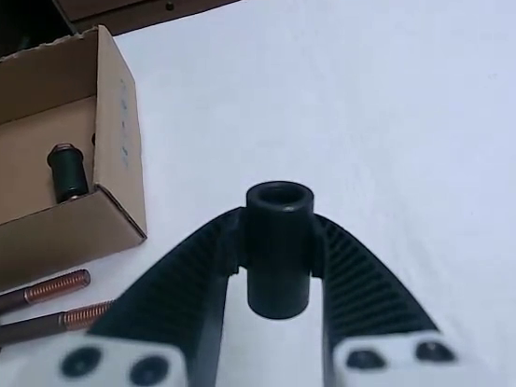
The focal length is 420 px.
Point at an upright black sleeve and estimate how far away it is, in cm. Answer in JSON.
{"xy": [278, 255], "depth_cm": 12.4}
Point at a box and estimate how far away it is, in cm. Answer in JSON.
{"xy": [118, 153], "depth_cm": 22.0}
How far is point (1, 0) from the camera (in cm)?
98.1
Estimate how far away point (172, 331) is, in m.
0.082
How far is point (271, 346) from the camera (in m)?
0.183
